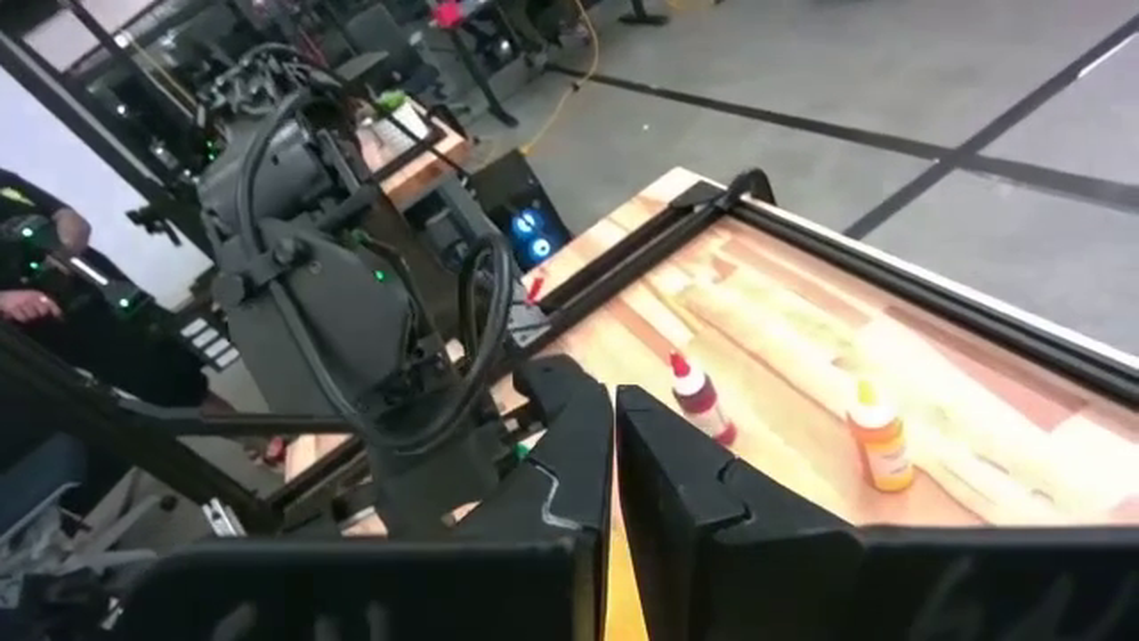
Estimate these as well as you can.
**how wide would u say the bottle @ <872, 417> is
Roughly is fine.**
3 centimeters.

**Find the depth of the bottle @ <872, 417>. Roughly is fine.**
39 centimeters.

